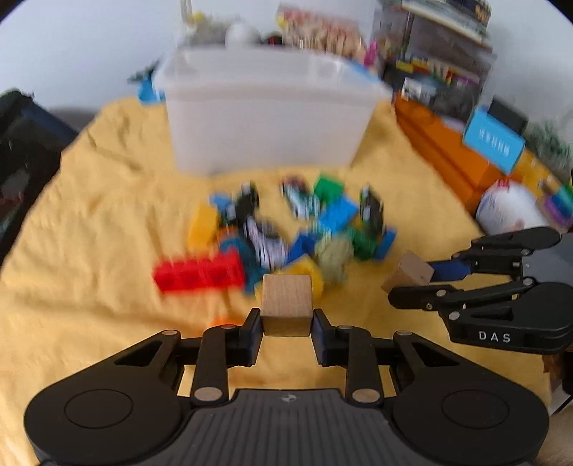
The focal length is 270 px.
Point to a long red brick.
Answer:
(199, 274)

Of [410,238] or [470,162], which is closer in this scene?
[410,238]

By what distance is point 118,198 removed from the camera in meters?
0.25

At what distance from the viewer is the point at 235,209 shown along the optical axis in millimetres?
239

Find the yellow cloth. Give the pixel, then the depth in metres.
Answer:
(90,251), 0.205 metres

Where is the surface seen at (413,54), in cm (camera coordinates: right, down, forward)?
(30.9, -48.7, 45.6)

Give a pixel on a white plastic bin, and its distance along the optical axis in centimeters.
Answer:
(265, 118), 24.9 centimeters

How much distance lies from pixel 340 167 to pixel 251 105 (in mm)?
153

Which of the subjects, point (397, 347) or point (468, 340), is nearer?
point (397, 347)

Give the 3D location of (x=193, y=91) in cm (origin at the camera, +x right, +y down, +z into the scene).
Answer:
(-8.4, -14.8, 20.0)

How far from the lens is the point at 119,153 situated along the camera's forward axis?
0.30 metres

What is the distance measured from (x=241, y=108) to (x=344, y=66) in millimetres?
207

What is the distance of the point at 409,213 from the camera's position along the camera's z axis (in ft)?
1.00

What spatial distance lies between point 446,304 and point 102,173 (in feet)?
1.25

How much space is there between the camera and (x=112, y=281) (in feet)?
0.63

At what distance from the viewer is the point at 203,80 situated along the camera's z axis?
0.19m

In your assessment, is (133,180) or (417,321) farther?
(133,180)

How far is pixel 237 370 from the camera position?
170 millimetres

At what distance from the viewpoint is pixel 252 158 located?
289 millimetres

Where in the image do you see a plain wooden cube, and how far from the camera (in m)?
[285,305], 0.135 m
